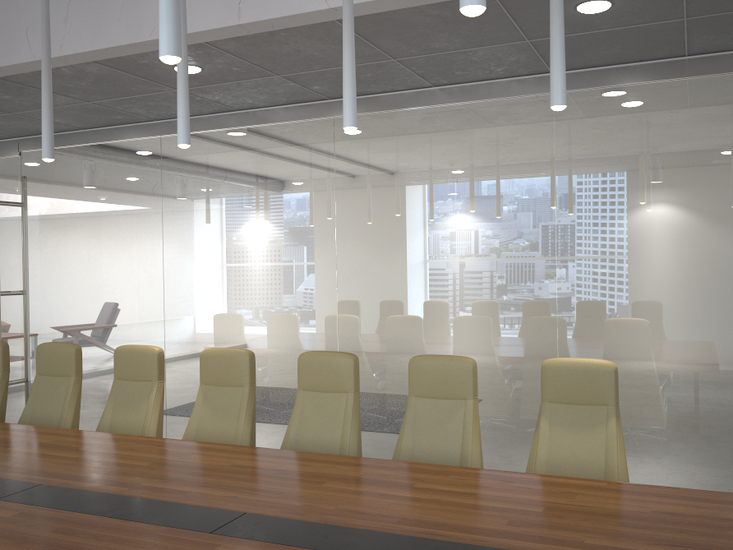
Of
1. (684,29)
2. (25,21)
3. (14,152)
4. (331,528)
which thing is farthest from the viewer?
(14,152)

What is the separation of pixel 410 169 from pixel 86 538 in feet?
14.0

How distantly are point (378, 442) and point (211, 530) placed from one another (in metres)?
3.70

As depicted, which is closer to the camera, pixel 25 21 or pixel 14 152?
pixel 25 21

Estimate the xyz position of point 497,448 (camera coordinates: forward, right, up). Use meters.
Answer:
(6.13, 1.10, -1.46)

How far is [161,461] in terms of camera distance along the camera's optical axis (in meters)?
4.09

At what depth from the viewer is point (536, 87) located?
19.4 feet

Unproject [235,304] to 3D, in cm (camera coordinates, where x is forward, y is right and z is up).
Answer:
(720, -129, -29)

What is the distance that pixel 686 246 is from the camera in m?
5.50

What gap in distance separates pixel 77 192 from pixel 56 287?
1088mm

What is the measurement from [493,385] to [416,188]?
5.99 ft

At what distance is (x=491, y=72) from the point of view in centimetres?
583

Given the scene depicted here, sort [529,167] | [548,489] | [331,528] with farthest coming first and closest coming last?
[529,167], [548,489], [331,528]

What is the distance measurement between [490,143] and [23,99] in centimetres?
415

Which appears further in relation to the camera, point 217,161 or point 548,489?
point 217,161

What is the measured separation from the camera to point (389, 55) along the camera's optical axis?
532 cm

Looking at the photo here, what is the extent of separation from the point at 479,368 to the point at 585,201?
164cm

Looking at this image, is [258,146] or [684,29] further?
[258,146]

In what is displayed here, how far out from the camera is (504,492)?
341cm

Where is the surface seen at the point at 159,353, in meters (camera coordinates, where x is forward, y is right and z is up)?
(5.39, -1.53, -0.57)

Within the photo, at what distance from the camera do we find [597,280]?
19.0 ft

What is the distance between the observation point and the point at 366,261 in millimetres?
6604

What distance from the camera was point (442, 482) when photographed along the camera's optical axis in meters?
3.57
